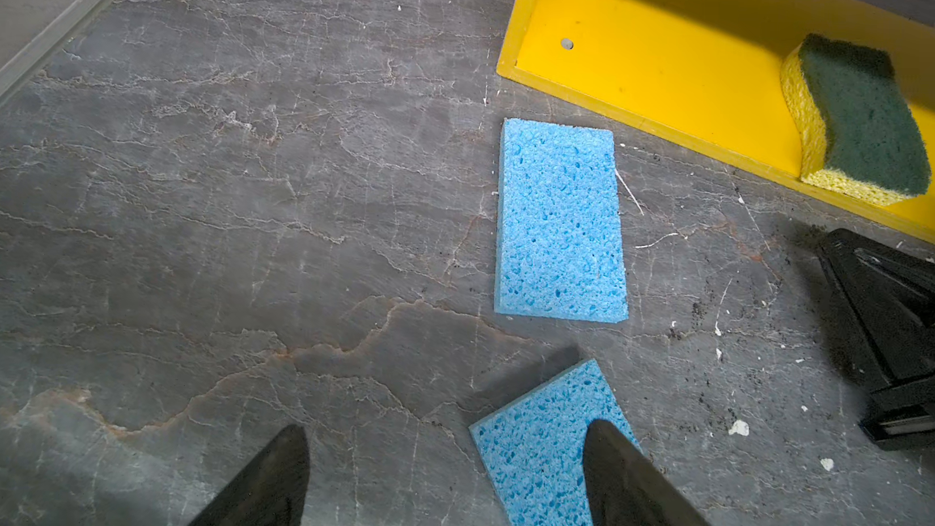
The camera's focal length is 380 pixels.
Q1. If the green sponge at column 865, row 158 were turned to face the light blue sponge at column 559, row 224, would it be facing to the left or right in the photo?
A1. left

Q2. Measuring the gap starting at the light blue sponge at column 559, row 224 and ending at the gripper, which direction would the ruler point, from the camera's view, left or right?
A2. left

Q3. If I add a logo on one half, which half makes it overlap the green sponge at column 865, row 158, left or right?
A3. right

